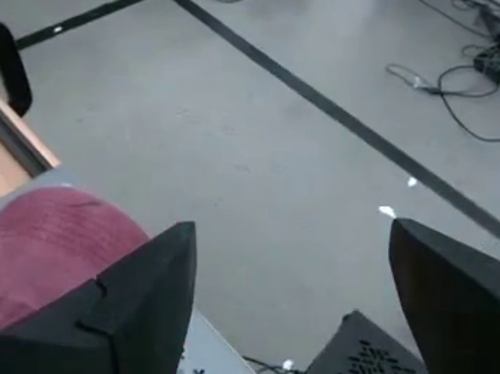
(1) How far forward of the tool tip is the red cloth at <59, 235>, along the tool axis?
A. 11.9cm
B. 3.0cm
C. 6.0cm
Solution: A. 11.9cm
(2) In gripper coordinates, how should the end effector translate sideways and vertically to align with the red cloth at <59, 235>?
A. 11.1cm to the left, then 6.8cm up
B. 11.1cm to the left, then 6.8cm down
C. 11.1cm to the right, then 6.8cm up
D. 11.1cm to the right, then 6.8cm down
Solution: B. 11.1cm to the left, then 6.8cm down
